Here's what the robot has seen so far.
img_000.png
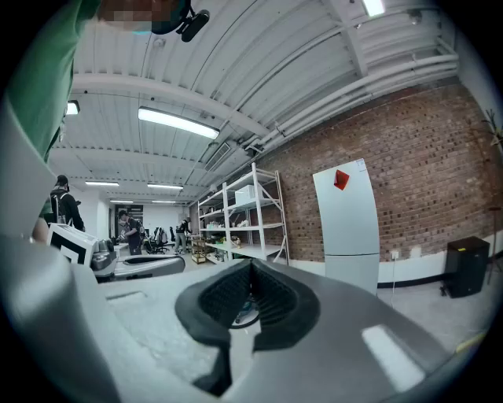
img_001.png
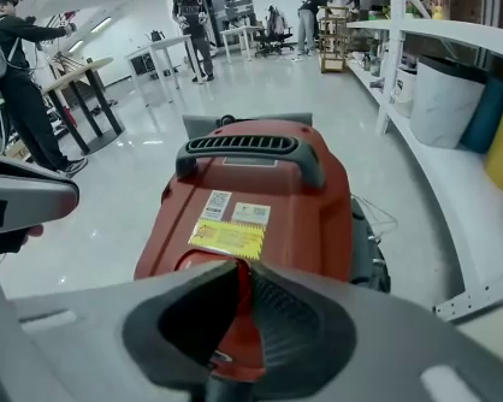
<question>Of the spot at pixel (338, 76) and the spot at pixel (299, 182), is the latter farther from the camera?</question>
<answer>no</answer>
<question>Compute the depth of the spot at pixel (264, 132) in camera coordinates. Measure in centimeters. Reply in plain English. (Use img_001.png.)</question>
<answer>About 21 centimeters from the camera.</answer>
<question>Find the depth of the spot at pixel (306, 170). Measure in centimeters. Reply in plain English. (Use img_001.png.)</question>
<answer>The spot at pixel (306, 170) sits about 14 centimeters away.</answer>
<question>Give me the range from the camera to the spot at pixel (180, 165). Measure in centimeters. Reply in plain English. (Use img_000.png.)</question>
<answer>Roughly 278 centimeters.</answer>
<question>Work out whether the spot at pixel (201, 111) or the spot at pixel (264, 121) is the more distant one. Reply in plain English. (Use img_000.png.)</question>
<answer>That's the spot at pixel (264, 121).</answer>
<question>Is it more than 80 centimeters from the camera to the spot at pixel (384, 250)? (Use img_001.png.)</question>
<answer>no</answer>
